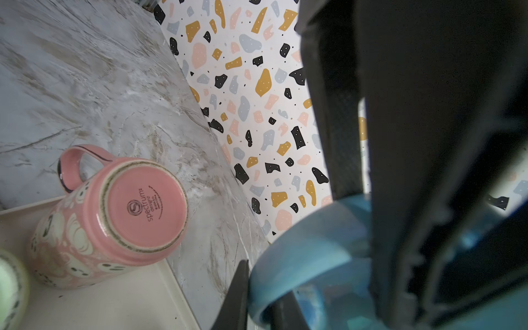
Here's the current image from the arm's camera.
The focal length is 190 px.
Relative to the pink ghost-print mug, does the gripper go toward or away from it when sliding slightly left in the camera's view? toward
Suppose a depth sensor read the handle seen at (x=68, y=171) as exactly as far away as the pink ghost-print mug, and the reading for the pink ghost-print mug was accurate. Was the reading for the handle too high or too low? too low
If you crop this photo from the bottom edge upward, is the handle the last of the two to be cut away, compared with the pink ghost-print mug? yes
